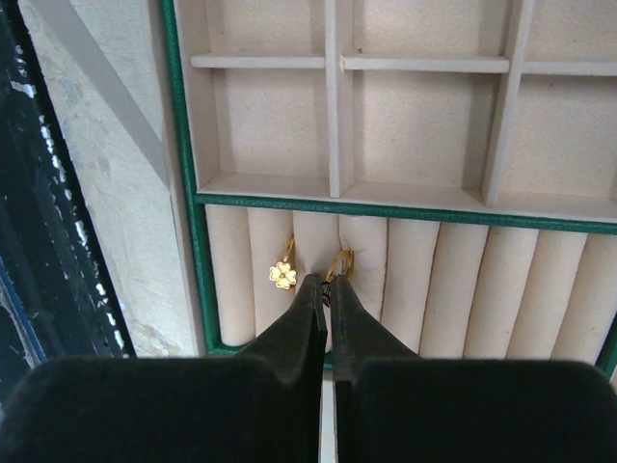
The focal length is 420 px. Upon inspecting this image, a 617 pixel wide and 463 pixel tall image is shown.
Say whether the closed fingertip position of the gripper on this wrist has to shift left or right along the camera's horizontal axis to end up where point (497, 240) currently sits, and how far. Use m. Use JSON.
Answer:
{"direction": "right", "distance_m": 0.054}

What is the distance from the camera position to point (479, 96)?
127mm

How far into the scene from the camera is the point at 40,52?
19.7 centimetres

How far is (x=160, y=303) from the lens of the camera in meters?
0.24

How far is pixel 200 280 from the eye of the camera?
0.515 feet

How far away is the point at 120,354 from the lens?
265mm

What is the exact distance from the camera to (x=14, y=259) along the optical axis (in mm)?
248

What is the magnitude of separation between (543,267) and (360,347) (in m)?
0.08

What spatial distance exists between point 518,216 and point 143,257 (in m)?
0.19

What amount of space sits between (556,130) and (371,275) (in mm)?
75

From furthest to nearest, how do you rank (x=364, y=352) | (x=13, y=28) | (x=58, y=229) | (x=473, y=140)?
(x=58, y=229)
(x=13, y=28)
(x=473, y=140)
(x=364, y=352)

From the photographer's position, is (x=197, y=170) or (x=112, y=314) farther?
(x=112, y=314)

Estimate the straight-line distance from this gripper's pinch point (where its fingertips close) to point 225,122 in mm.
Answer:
66

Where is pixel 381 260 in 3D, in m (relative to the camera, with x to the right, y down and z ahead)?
(0.025, 0.010, 0.143)

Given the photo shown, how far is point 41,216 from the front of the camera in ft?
0.76

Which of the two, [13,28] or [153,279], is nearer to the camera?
[13,28]

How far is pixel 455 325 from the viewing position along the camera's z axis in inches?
5.76

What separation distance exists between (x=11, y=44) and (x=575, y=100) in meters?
0.23

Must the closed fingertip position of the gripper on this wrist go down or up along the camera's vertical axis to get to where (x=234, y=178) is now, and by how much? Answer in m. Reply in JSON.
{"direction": "up", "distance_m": 0.036}

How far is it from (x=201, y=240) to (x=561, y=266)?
12.1 cm

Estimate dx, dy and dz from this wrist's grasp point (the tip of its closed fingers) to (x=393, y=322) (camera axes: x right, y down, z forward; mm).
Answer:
(25, 16, 3)

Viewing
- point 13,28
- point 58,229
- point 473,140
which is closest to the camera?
point 473,140

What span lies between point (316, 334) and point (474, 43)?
0.315ft

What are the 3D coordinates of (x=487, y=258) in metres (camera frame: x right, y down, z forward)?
(0.059, 0.009, 0.135)

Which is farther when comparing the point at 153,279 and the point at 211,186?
the point at 153,279

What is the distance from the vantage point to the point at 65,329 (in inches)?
10.37

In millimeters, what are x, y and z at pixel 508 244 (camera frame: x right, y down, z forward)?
(63, 4, 129)
